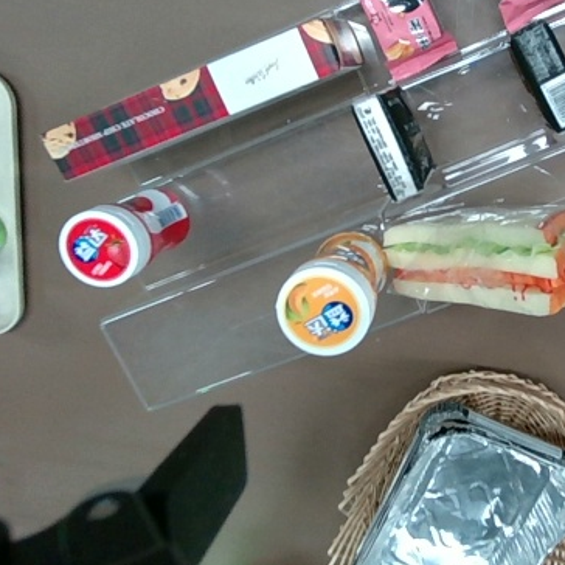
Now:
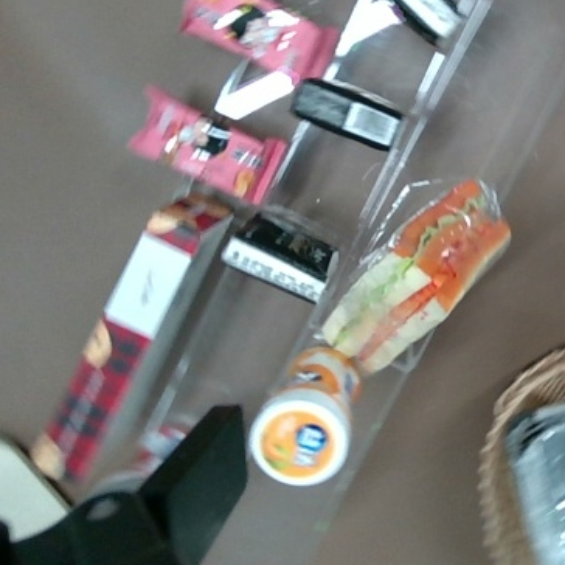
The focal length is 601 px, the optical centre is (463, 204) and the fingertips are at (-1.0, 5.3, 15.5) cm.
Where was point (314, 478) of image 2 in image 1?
[310, 349]
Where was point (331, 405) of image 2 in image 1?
[370, 301]
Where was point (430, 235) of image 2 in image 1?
out of view
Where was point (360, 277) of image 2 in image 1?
[473, 219]
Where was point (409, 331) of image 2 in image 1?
[487, 296]
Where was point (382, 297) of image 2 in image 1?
[493, 255]
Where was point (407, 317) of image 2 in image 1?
[499, 285]
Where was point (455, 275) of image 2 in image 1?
out of view
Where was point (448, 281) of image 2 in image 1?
[561, 287]
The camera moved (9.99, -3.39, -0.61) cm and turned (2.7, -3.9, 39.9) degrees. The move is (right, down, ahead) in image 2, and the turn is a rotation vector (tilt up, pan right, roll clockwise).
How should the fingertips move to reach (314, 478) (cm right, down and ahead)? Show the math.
Same point in image 1: (310, 349)
Lens distortion: small
Corrected for the turn = (310, 349) rotated by (-2.7, 3.9, -39.9) degrees = (486, 427)
Parallax in x = 486 − 314 = 172 px
Pixels from centre = 486 − 463 = 23 px
Depth = (focal length × move right − pixels from centre × move ahead) ÷ parallax = (601 × 9.99 − 23 × (-0.61)) ÷ 172 = (6003.99 − (-14.03)) ÷ 172 = 6018.02 ÷ 172 = 35.0 cm
Right of the camera ≈ -8.7 cm
Down from the camera ≈ 16.1 cm
From the fingertips = (right, down, depth) − fingertips = (-8.7, 16.1, 35.0) − (-1.0, 5.3, 15.5) = (-7.7, 10.8, 19.5) cm
Would the fingertips close on that exact spot? no
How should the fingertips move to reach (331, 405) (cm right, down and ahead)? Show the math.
Same point in image 1: (370, 301)
Lens distortion: small
Corrected for the turn = (370, 301) rotated by (-2.7, 3.9, -39.9) degrees = (501, 351)
Parallax in x = 501 − 331 = 170 px
Pixels from centre = 501 − 463 = 38 px
Depth = (focal length × move right − pixels from centre × move ahead) ÷ parallax = (601 × 9.99 − 38 × (-0.61)) ÷ 170 = (6003.99 − (-23.18)) ÷ 170 = 6027.17 ÷ 170 = 35.5 cm
Right of the camera ≈ -7.8 cm
Down from the camera ≈ 12.0 cm
From the fingertips = (right, down, depth) − fingertips = (-7.8, 12.0, 35.5) − (-1.0, 5.3, 15.5) = (-6.8, 6.7, 20.0) cm
Would the fingertips close on that exact spot? no
